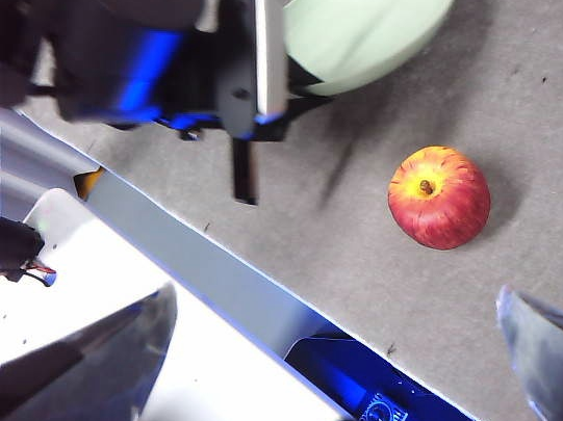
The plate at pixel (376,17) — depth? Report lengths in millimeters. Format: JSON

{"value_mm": 408}

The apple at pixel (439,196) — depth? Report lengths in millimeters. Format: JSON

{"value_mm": 313}

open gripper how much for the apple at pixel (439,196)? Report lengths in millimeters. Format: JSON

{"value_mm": 73}

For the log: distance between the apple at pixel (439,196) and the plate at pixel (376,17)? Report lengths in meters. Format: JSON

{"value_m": 0.188}

